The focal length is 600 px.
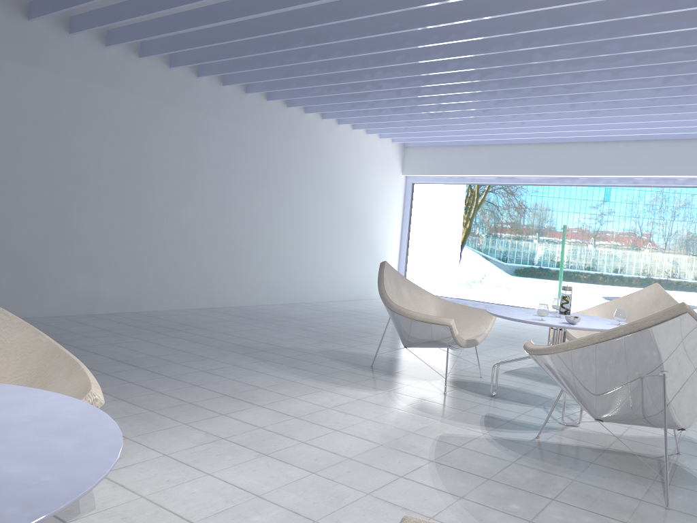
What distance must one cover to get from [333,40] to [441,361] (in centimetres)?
269

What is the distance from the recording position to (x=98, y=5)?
541cm

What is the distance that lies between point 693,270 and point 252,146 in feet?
21.7

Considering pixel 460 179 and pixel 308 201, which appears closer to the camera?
pixel 308 201

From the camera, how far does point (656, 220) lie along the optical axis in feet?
30.1

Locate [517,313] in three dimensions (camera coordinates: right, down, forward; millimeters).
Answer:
(998, 307, 3561)

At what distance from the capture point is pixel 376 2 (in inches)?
164

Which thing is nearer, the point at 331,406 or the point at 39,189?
the point at 331,406

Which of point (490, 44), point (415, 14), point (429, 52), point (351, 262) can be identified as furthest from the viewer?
point (351, 262)

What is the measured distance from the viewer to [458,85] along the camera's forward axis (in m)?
6.10

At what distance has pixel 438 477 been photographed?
234 centimetres

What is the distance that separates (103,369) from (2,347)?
190 cm

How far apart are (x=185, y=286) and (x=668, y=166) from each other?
236 inches

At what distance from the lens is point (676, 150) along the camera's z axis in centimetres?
746

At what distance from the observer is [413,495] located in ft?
7.04

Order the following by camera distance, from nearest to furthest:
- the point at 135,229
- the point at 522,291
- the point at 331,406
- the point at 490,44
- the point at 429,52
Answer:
the point at 331,406
the point at 490,44
the point at 429,52
the point at 135,229
the point at 522,291

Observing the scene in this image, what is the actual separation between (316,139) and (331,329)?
313 cm

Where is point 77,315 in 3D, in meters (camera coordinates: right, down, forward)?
(-2.45, 0.49, 5.46)

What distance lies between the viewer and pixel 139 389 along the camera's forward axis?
3.22 meters

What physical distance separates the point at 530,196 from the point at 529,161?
190 centimetres

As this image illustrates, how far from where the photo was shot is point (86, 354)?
394 cm

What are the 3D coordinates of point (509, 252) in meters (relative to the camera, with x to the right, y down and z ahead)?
(2.81, -0.16, 10.53)

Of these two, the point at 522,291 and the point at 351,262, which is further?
the point at 522,291
